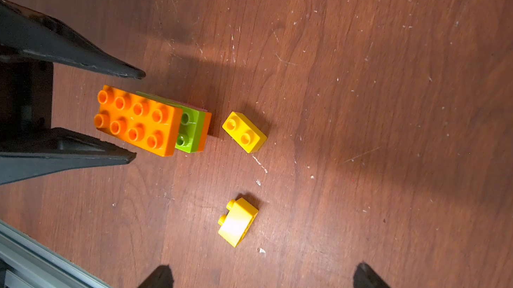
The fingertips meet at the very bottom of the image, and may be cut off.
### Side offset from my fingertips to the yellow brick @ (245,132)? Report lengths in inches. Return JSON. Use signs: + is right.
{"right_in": -0.6}

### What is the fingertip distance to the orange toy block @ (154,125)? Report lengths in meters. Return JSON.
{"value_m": 0.118}

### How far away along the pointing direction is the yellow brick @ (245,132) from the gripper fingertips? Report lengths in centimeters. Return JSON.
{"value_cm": 10.5}

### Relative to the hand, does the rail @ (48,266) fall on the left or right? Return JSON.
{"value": "left"}

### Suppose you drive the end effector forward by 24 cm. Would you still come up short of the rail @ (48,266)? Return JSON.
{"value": false}

